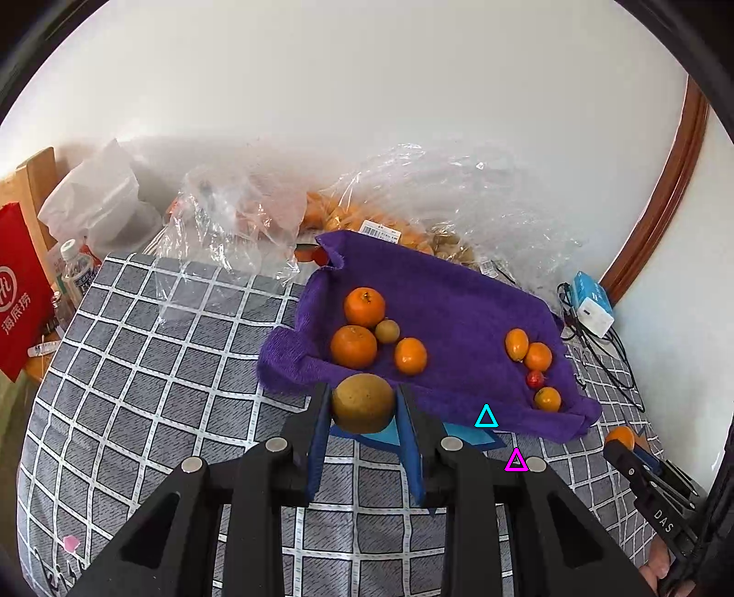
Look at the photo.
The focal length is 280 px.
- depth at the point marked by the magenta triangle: 9 in
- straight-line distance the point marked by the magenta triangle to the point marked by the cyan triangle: 3 in
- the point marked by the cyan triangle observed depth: 9 in
